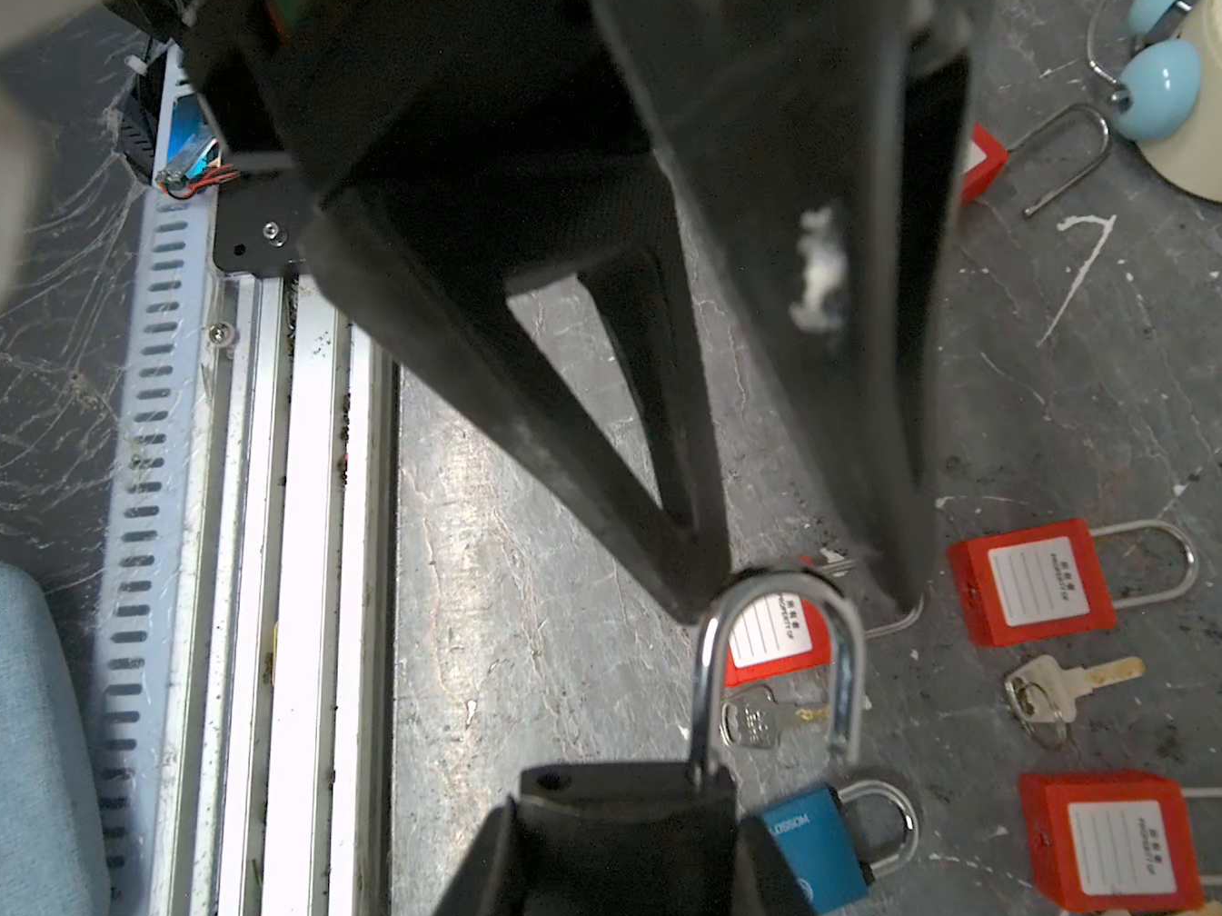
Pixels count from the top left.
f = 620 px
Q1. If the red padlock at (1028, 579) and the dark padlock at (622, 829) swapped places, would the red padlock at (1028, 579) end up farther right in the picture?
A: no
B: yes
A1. A

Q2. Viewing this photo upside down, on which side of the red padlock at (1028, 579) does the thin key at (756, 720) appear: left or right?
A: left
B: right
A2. B

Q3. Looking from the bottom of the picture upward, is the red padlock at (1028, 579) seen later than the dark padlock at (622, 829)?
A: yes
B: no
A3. A

